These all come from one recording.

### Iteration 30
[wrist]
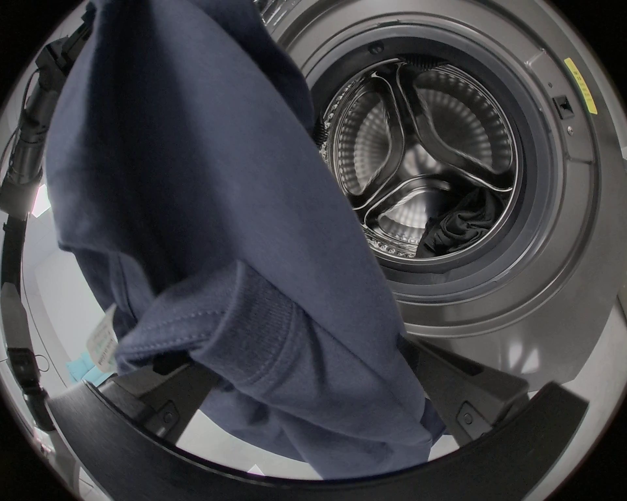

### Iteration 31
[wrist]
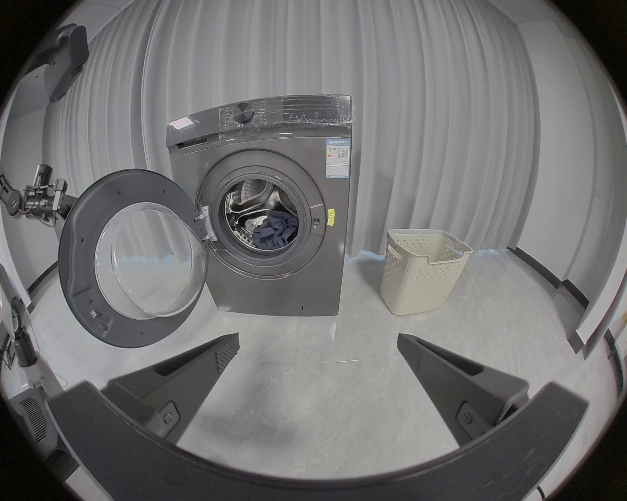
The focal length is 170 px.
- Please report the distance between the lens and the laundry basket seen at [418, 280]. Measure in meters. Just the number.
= 0.640
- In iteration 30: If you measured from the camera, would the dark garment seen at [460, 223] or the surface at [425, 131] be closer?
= dark garment seen at [460, 223]
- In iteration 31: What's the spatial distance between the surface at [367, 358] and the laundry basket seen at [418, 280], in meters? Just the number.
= 0.376
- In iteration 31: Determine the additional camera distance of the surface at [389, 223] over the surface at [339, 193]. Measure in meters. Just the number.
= 0.628
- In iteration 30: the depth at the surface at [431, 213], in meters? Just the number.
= 0.391
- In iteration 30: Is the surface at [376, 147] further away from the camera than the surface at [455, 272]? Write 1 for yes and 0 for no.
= 1
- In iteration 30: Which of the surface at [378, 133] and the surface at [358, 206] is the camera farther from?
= surface at [358, 206]
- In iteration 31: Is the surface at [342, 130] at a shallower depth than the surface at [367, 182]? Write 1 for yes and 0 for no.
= 1
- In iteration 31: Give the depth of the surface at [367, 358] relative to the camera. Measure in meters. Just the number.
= 0.576
